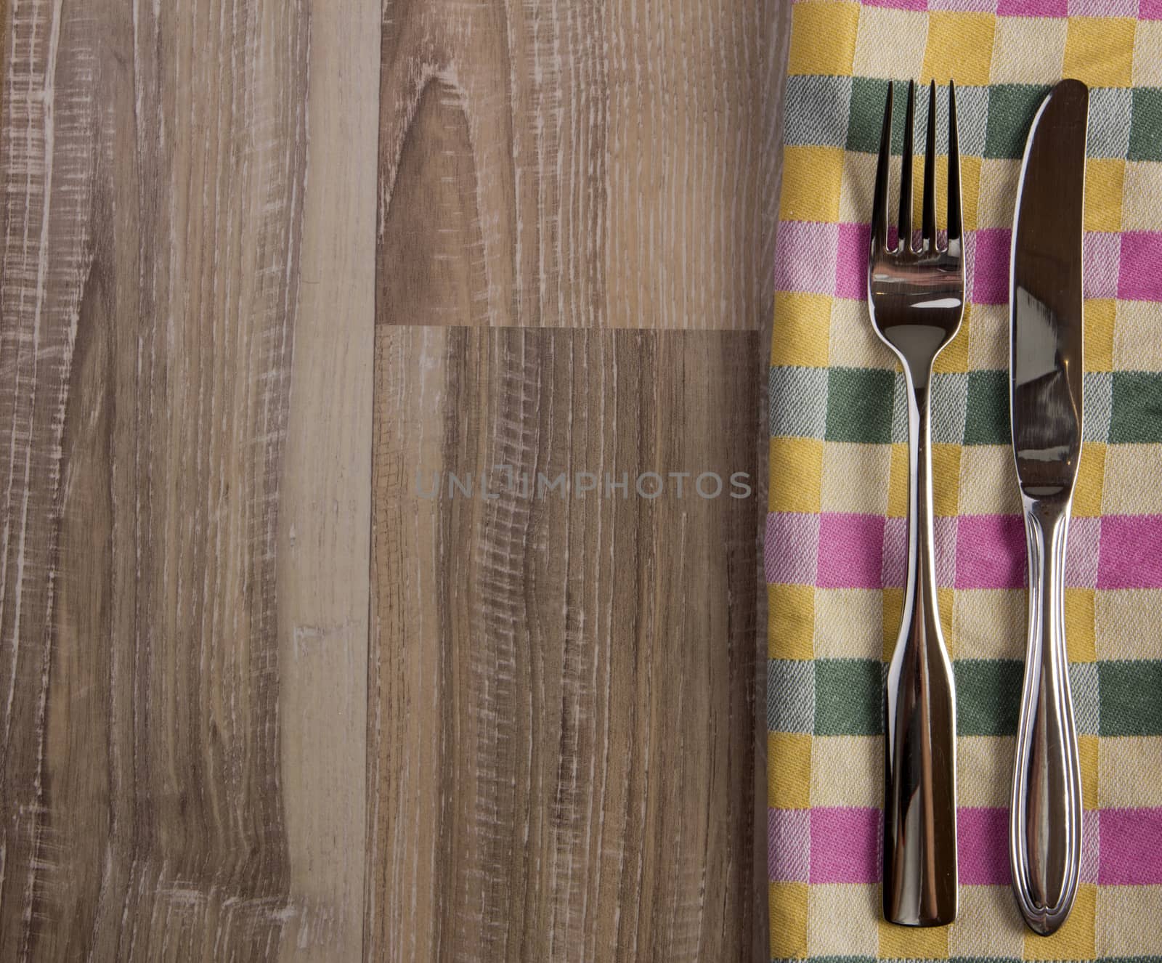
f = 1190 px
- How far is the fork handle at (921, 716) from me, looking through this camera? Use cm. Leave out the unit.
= 29.0
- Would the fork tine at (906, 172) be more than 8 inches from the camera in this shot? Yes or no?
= Yes
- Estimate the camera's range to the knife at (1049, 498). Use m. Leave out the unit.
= 0.293
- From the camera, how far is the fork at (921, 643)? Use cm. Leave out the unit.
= 29.1
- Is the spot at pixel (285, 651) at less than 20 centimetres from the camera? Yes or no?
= No
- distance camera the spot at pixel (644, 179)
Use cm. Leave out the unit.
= 31.8
